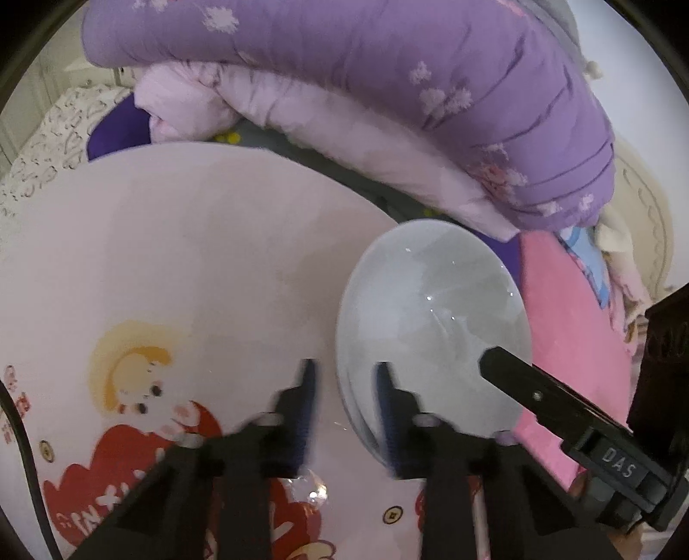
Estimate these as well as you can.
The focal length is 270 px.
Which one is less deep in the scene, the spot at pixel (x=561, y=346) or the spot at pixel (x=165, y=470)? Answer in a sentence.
Measured from the camera, the closer of the spot at pixel (x=561, y=346) and the spot at pixel (x=165, y=470) is the spot at pixel (x=165, y=470).
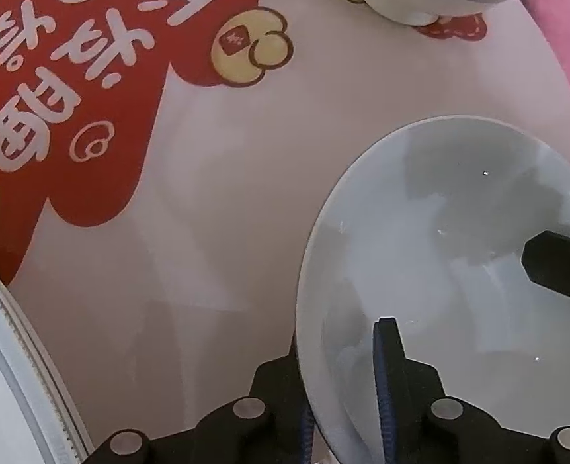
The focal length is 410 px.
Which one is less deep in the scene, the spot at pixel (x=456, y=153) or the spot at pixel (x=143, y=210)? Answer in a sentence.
Measured from the camera, the closer of the spot at pixel (x=456, y=153) and the spot at pixel (x=143, y=210) is the spot at pixel (x=456, y=153).
